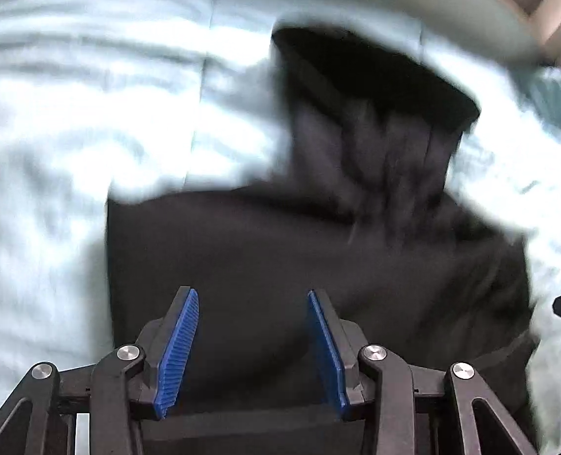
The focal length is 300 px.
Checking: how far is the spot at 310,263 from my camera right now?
Approx. 207mm.

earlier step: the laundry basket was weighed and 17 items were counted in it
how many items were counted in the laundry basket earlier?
17 items

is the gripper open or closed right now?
it's open

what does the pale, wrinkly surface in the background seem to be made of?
it looks like a soft, slightly shiny fabric.

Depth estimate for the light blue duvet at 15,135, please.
Approx. 181mm.

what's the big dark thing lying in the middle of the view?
a black piece of clothing

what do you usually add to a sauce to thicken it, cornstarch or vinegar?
cornstarch

